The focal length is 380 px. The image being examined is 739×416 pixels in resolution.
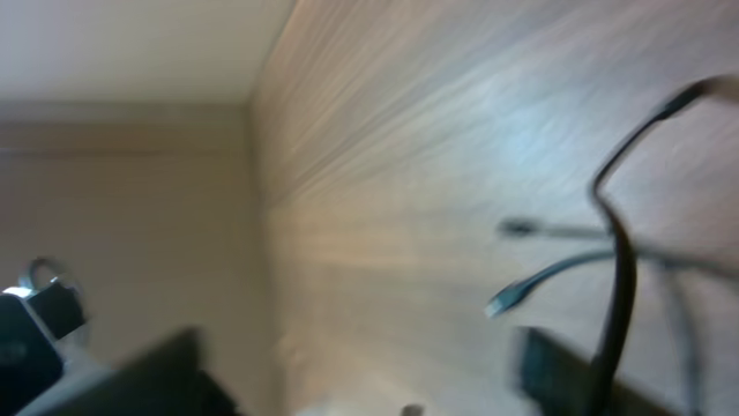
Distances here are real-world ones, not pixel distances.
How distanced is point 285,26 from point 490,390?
1.876 ft

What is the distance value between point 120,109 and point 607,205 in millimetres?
913

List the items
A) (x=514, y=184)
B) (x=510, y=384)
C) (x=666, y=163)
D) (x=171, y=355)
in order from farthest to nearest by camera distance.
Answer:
(x=510, y=384), (x=514, y=184), (x=666, y=163), (x=171, y=355)

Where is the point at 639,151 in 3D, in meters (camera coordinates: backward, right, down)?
(-0.176, 0.130, -0.026)

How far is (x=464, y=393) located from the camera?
30.8 cm

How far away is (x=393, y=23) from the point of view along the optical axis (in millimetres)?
339

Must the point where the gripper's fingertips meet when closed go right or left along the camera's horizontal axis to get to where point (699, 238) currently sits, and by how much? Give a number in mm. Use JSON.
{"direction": "right", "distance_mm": 144}

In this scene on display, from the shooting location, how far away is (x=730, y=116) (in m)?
0.147

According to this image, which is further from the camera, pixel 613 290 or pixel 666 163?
pixel 613 290

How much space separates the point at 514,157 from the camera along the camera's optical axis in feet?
0.785

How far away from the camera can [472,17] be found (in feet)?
0.840

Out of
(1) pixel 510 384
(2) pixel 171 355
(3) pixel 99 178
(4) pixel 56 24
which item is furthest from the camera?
(3) pixel 99 178

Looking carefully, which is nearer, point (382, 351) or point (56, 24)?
point (382, 351)

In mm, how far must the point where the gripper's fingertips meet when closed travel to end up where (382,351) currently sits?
360

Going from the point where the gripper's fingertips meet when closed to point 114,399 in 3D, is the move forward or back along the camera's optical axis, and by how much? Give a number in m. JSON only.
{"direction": "back", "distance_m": 0.036}

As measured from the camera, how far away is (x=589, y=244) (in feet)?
0.664

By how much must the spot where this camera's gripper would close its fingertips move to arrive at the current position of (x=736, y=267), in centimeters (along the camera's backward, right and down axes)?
(-5.6, 15.0, -1.0)

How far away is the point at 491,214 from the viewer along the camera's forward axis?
262mm

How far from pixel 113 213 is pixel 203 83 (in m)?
0.333

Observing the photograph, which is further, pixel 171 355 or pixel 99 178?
pixel 99 178

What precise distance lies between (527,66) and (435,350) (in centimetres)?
24.5

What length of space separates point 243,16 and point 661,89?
560 millimetres

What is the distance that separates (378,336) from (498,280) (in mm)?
212

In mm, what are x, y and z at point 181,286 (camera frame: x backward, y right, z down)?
(-830, -409, 176)

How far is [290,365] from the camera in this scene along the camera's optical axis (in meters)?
0.822

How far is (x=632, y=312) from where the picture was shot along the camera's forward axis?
0.614 ft

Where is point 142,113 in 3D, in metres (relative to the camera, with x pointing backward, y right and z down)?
(-0.814, -0.489, -0.204)
